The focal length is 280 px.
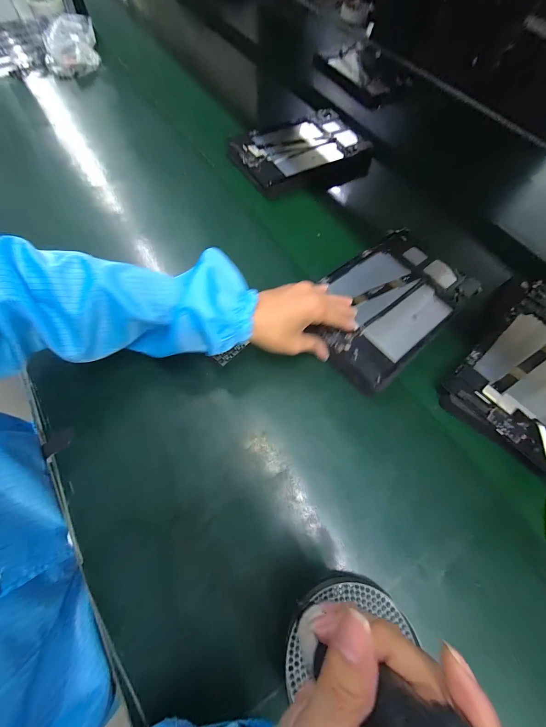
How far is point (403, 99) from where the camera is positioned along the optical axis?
2.037ft

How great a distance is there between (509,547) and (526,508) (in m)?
0.05

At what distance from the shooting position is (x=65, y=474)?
28.9 cm

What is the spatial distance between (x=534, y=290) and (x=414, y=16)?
838mm

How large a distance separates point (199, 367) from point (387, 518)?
26.4 cm

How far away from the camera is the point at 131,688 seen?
0.23 m

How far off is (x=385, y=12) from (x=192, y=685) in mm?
1294

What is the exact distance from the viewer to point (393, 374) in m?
0.32

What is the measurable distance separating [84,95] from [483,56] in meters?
0.92

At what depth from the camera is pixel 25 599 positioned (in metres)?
0.20

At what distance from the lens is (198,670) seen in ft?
0.77

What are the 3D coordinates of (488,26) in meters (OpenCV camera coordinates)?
(0.519, -0.812, 0.671)

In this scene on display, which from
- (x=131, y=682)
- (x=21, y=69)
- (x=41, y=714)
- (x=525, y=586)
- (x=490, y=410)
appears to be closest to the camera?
(x=41, y=714)

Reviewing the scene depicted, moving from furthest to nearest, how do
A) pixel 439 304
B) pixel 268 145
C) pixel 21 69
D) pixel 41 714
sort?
pixel 21 69
pixel 268 145
pixel 439 304
pixel 41 714

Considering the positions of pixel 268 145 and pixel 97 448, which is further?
pixel 268 145

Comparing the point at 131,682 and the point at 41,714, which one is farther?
the point at 131,682

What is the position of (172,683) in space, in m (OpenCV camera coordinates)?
(-0.083, 0.263, 0.229)

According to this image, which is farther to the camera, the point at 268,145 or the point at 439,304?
the point at 268,145

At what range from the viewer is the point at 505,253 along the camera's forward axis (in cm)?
45.0

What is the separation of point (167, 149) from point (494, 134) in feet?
2.60

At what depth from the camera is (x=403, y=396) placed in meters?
0.33

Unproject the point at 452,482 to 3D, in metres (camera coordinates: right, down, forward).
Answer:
(0.192, 0.128, 0.299)

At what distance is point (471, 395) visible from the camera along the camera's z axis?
0.32 metres
